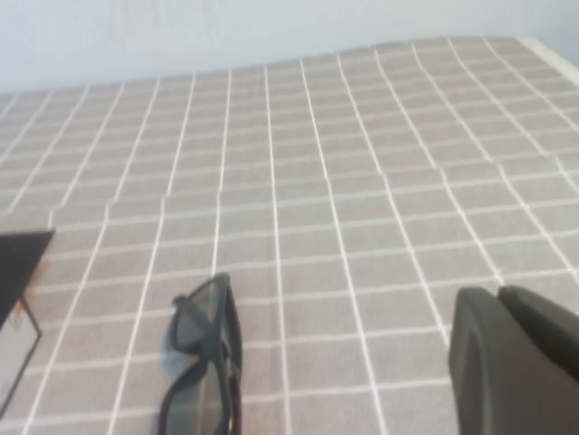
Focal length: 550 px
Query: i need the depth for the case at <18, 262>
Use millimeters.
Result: 376 mm.
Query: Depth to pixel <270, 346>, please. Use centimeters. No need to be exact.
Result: 35 cm.
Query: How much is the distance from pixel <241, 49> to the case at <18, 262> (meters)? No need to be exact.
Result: 0.48 m.
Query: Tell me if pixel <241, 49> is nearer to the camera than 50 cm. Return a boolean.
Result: False
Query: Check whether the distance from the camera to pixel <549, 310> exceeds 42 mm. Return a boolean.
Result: True
